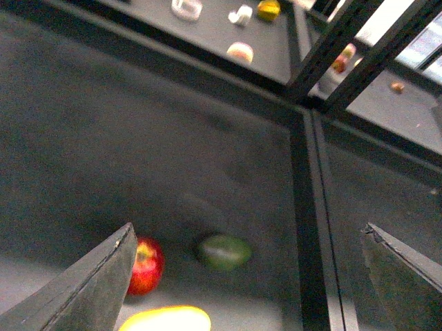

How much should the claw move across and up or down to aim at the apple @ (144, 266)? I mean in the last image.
left 10.7cm / down 21.7cm
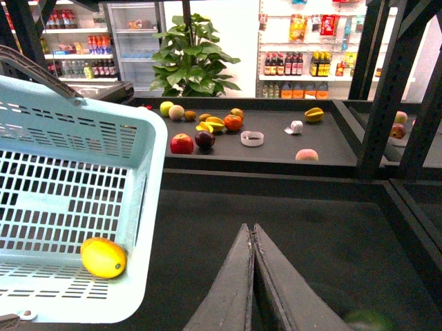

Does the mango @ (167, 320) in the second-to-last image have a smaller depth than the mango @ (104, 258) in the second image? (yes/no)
yes
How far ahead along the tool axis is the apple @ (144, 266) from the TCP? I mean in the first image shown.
around 16.7cm
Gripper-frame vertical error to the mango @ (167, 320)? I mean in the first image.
down 24.7cm
